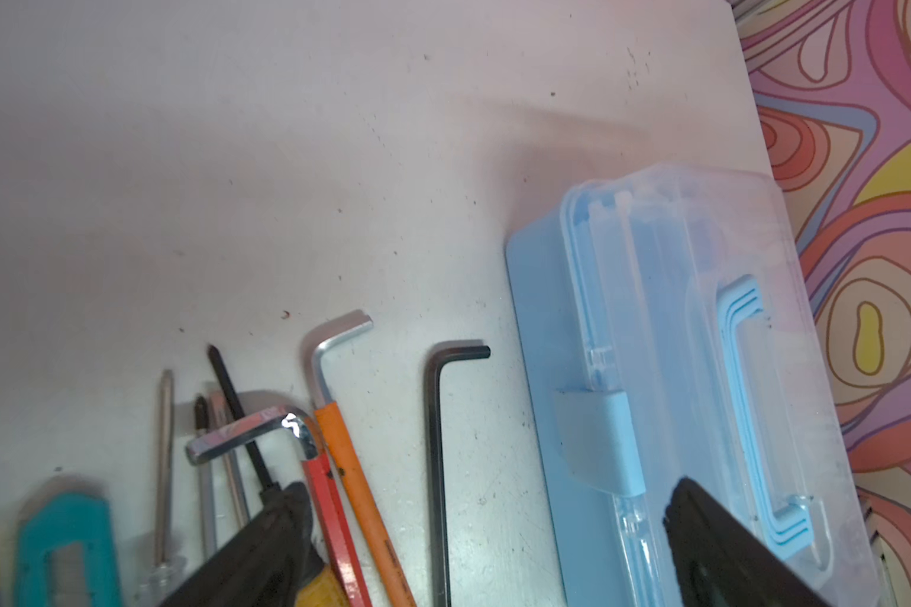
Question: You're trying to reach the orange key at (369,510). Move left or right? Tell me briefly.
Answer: Left, that's it.

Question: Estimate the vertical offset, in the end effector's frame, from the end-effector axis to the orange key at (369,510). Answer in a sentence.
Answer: Move the gripper 9.7 centimetres down.

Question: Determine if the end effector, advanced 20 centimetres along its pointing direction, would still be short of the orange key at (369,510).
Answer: no

